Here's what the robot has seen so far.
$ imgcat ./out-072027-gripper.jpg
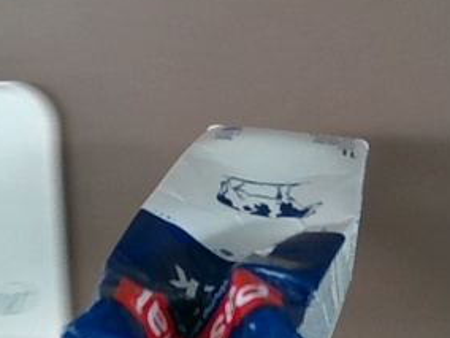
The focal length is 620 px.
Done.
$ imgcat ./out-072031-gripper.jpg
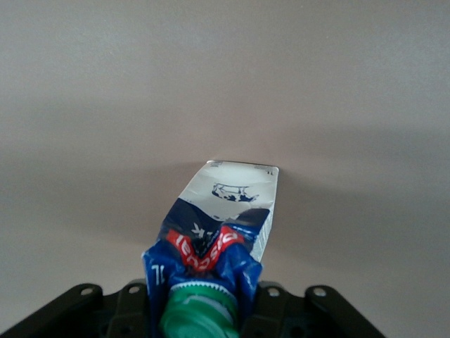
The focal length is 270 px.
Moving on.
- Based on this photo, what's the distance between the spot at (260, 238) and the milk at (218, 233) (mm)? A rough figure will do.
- ~30 mm
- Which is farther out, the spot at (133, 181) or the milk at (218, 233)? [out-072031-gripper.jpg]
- The spot at (133, 181), by depth.
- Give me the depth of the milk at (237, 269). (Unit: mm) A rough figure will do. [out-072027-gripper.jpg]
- It's 146 mm away.
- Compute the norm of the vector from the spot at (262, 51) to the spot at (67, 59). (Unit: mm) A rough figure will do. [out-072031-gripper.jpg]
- Roughly 194 mm.
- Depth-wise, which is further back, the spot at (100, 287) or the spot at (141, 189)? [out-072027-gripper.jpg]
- The spot at (141, 189) sits farther back.
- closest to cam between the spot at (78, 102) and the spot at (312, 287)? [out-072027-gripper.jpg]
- That's the spot at (312, 287).
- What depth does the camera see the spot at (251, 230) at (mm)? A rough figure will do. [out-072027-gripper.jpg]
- The spot at (251, 230) sits about 175 mm away.
